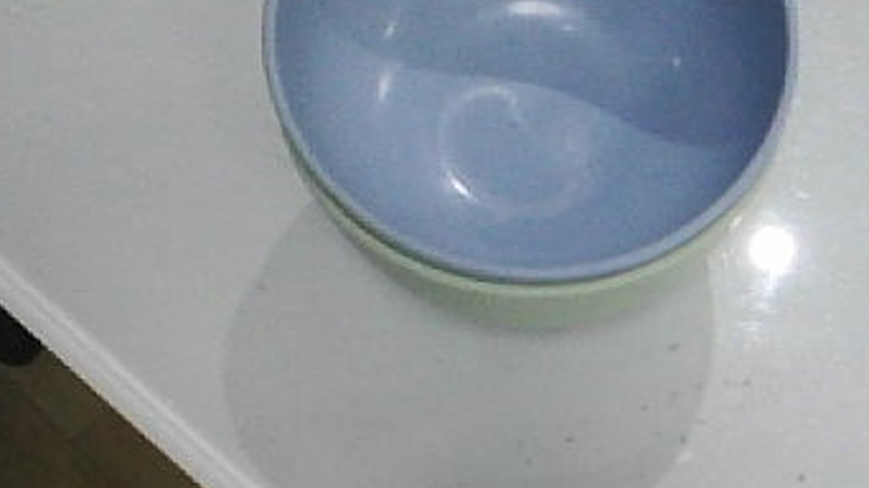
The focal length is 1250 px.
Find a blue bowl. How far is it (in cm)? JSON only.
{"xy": [532, 39], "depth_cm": 37.7}
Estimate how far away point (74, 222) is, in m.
0.378
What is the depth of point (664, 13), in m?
0.364
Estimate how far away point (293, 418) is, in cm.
35.4
